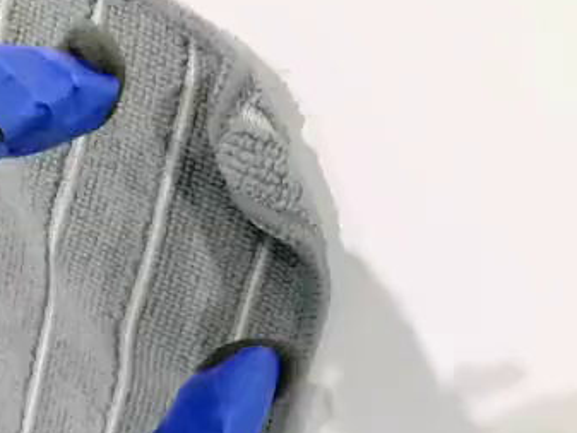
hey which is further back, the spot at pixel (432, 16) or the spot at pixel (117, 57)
spot at pixel (117, 57)
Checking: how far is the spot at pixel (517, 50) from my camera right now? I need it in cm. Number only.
13.3
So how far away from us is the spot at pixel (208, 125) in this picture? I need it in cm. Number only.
15.5
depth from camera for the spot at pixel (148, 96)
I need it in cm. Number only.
16.1
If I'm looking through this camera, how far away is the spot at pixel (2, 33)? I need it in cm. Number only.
17.7
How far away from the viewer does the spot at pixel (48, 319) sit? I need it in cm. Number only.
18.5
